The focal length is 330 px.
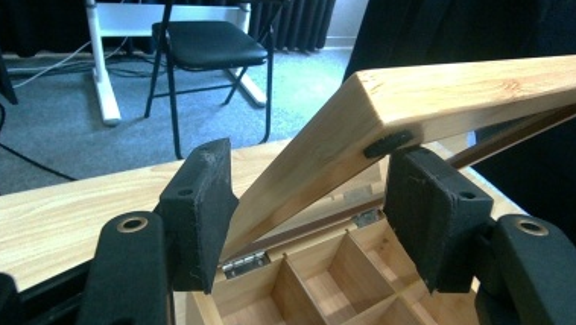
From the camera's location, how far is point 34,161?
45.12 inches

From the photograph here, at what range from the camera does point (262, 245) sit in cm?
27.6

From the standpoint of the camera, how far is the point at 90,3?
1310 millimetres

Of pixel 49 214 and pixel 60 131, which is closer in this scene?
pixel 49 214

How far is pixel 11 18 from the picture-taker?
1495 mm

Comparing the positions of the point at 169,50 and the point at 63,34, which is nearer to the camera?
the point at 169,50

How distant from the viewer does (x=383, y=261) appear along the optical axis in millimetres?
375

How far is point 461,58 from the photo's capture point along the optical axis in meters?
1.304

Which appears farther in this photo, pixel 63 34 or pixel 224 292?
pixel 63 34

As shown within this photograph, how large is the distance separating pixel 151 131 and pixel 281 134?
0.588 metres

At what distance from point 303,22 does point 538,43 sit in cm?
153.2

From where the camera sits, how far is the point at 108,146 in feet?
4.205

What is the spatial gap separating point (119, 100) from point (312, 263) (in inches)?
59.72

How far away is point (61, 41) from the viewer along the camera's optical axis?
5.503 ft

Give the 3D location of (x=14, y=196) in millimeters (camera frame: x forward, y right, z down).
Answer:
(349, -299, 38)

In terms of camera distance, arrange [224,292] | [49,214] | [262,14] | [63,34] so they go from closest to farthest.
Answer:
[224,292] → [49,214] → [63,34] → [262,14]

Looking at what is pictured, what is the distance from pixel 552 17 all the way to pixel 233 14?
1.332 metres

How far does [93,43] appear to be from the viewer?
1.417 metres

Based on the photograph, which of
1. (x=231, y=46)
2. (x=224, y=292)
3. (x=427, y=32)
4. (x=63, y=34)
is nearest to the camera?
(x=224, y=292)

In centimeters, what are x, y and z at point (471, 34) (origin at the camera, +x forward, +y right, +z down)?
(125.0, 69.8, -48.9)

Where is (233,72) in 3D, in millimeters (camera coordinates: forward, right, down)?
(1881, -316, -523)

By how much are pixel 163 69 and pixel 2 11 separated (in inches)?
29.59

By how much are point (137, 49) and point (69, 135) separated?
80.9cm
